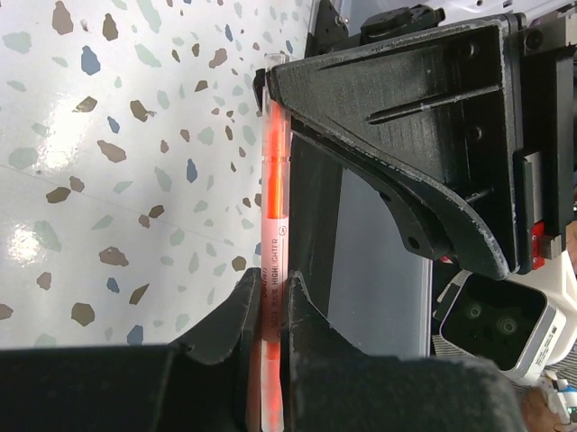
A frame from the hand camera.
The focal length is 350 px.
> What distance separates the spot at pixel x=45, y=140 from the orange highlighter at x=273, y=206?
17 centimetres
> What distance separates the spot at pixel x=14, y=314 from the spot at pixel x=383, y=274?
52 centimetres
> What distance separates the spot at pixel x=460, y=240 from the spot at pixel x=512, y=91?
6 centimetres
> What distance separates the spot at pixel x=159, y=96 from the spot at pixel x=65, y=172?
9 centimetres
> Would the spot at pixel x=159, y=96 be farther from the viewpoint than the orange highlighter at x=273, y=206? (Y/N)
Y
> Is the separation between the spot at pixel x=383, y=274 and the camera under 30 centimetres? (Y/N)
N
